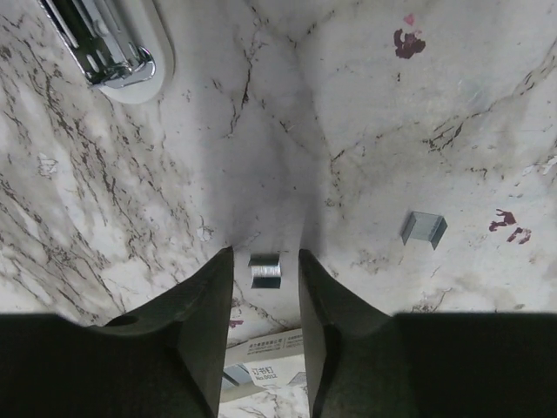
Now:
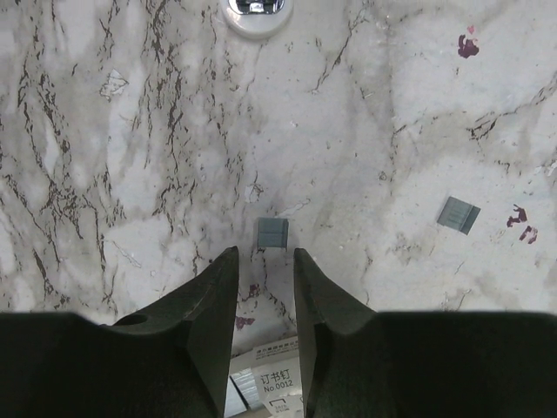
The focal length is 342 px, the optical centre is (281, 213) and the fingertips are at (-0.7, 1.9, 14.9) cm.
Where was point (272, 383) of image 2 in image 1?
[261, 375]
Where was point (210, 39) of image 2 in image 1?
[107, 107]
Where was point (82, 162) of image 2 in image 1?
[56, 228]
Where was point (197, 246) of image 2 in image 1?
[174, 276]
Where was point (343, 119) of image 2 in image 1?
[270, 157]
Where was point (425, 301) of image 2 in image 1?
[401, 300]
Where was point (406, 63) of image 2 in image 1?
[328, 82]
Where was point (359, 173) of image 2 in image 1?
[303, 204]
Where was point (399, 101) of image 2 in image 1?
[329, 126]
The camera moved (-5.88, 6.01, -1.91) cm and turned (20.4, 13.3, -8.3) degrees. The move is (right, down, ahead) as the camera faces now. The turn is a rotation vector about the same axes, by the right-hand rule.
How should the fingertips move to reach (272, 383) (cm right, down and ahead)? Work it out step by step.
In image 1: (261, 375)
Lens distortion: small
Without the rotation = (261, 375) rotated by (-20.4, -13.3, 8.3) degrees = (115, 568)
Parallax in y = 568 - 383 = 185 px
Pixels from centre = 568 - 213 = 355 px
Depth = (focal length * move down - pixels from centre * move ahead) / parallax = (342 * 6.01 - 355 * (-1.91)) / 185 = (2055.42 - (-678.05)) / 185 = 2733.47 / 185 = 14.8 cm
Right of the camera = (x - centre x) * depth / focal length = (272 - 281) * 14.8 / 342 = -0.4 cm
Down from the camera = (y - centre y) * depth / focal length = (383 - 213) * 14.8 / 342 = 7.4 cm
From the fingertips = (right, down, depth) - fingertips = (-0.4, 7.4, 14.8) - (-0.7, 1.9, 14.9) = (0.3, 5.5, -0.1) cm
If I closed now, would that point be between the fingertips? no
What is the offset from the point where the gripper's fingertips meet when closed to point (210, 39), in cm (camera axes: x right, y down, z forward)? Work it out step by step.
In image 1: (107, 107)
Lens distortion: small
Without the rotation = (107, 107) rotated by (-20.4, -13.3, 8.3) degrees = (18, 194)
Parallax in x = 18 - 210 = -192 px
Pixels from centre = 18 - 281 = -263 px
Depth = (focal length * move right - pixels from centre * move ahead) / parallax = (342 * (-5.88) - (-263) * (-1.91)) / (-192) = (-2010.96 - 502.33) / (-192) = -2513.29 / (-192) = 13.1 cm
Right of the camera = (x - centre x) * depth / focal length = (210 - 281) * 13.1 / 342 = -2.7 cm
Down from the camera = (y - centre y) * depth / focal length = (39 - 213) * 13.1 / 342 = -6.7 cm
From the fingertips = (right, down, depth) - fingertips = (-2.7, -6.7, 13.1) - (-0.7, 1.9, 14.9) = (-2.0, -8.6, -1.8) cm
If I closed now, would that point be between the fingertips? no
